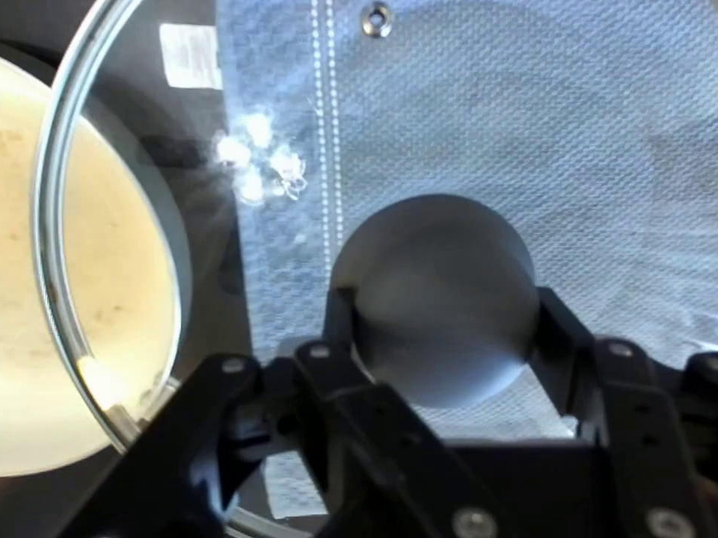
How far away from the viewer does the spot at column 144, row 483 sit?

~83 millimeters

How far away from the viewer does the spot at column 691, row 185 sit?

~354 millimeters

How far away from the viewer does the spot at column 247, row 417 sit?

~108 millimeters

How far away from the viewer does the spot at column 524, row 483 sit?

~88 millimeters

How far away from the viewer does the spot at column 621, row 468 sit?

~82 millimeters

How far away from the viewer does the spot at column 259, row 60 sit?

~323 millimeters

